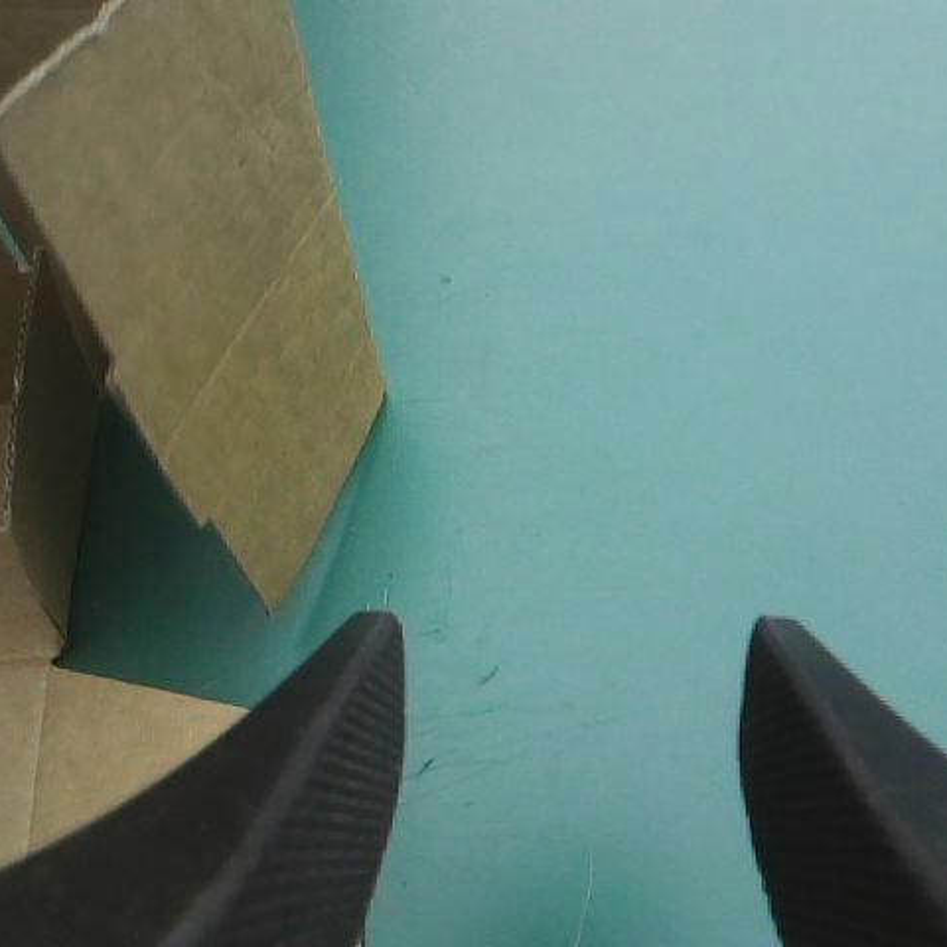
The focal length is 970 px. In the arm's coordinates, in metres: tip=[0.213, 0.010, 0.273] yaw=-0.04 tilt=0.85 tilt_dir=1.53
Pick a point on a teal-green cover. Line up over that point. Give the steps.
Teal-green cover: pixel (760, 296)
Spot straight below the gripper: (563, 838)
Gap right in the picture ≈ 0.075 m
Gap up in the picture ≈ 0.199 m
Picture right, in the arm's axes = (cos(yaw), sin(yaw)) = (cos(-0.04), sin(-0.04)) = (0.999, -0.040)
Picture up, in the arm's axes = (-sin(yaw), cos(yaw)) = (0.040, 0.999)
Move = gap right × picture right + gap up × picture up = 0.075 × (0.999, -0.040) + 0.199 × (0.040, 0.999) = (0.083, 0.196) m
Goal = tip + move = (0.213, 0.010) + (0.083, 0.196) = (0.296, 0.206) m
Distance to move = √(0.083² + 0.196²) = 0.213 m
Lined up already (within 0.02 m)? 0.213 ≥ 0.02, so no
